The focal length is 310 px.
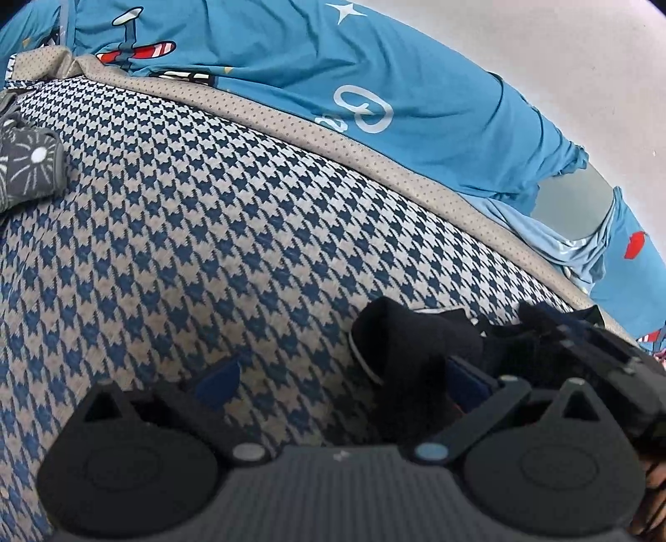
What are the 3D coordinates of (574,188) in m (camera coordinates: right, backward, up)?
(0.324, -0.322, 0.136)

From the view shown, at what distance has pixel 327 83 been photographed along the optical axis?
311mm

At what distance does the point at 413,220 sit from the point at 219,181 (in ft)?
0.661

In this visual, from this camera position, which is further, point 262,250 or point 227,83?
point 227,83

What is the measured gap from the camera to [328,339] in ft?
0.724

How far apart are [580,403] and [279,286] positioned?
20.2cm

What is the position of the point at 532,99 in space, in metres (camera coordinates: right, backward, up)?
(0.278, -0.321, 0.272)

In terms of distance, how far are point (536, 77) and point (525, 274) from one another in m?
0.290

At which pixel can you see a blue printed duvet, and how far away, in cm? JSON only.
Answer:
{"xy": [316, 67], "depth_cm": 29.5}

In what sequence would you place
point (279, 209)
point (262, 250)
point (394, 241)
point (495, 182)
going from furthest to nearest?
point (495, 182) > point (394, 241) > point (279, 209) > point (262, 250)

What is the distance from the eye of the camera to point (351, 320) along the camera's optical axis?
234mm

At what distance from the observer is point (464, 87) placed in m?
0.289

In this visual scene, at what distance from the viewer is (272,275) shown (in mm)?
231

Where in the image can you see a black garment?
[416, 342]

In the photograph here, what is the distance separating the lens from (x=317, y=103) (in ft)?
1.049

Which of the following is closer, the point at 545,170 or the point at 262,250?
the point at 262,250

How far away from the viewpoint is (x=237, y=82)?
30.6 cm

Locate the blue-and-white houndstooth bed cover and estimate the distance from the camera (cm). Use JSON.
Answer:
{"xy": [187, 234], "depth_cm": 22.0}

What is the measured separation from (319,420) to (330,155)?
279 mm

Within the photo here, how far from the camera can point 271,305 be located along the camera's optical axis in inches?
8.59
